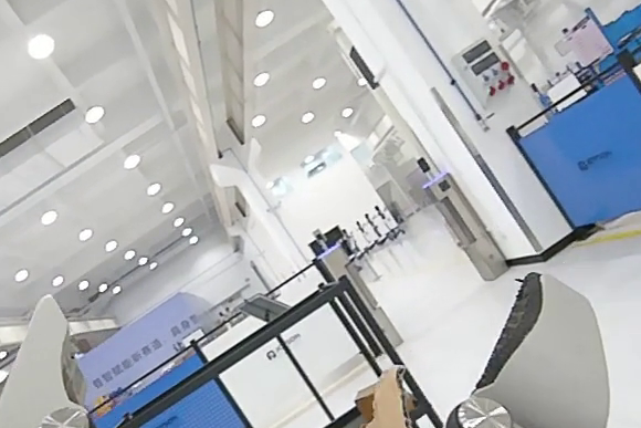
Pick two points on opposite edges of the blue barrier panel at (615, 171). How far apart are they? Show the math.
True span: about 86.7 cm
Endpoints: (573, 106), (640, 210)
Apparent span = sqrt((640 - 573)^2 + (210 - 106)^2) = 124 px
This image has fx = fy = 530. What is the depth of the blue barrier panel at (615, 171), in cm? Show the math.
Distance = focal length * true span / apparent span = 530 * 86.7 / 124 = 370.6 cm
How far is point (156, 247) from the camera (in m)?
6.57
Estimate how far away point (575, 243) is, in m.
4.29
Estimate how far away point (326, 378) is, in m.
4.46
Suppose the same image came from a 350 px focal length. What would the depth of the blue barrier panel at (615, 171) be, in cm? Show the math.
Distance = focal length * true span / apparent span = 350 * 86.7 / 124 = 244.7 cm
